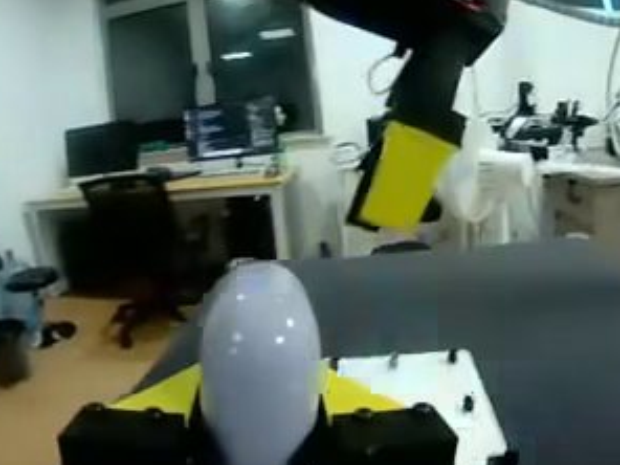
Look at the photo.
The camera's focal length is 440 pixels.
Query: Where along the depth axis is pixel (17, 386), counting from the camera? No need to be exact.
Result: around 161 centimeters
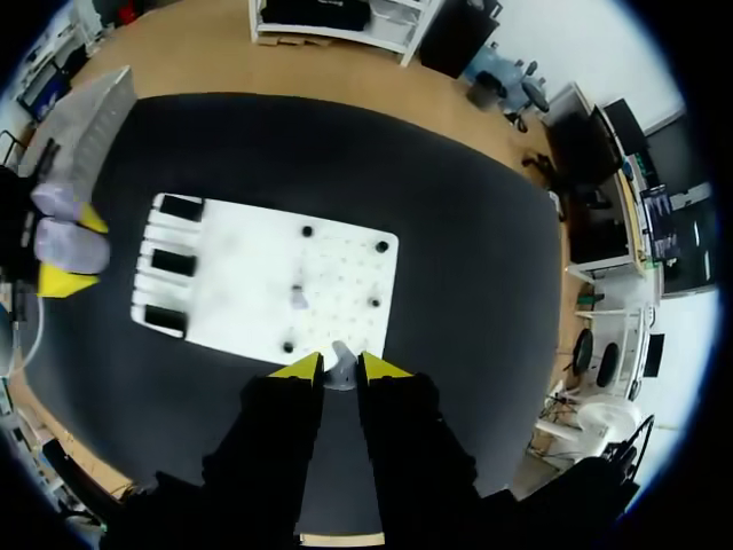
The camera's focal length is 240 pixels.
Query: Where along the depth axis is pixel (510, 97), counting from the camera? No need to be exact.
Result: around 131 centimeters
